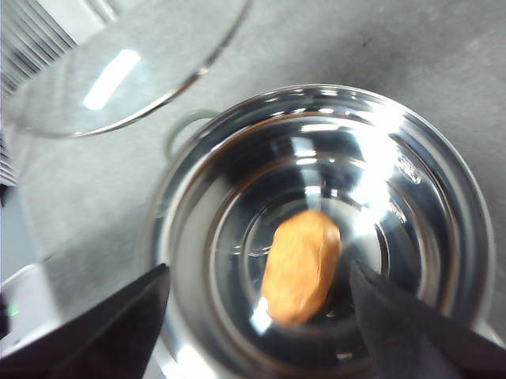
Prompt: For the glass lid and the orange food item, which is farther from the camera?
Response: glass lid

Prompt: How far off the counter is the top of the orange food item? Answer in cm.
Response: 10.4

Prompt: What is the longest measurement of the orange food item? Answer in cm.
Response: 9.1

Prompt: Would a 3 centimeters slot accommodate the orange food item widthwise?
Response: no

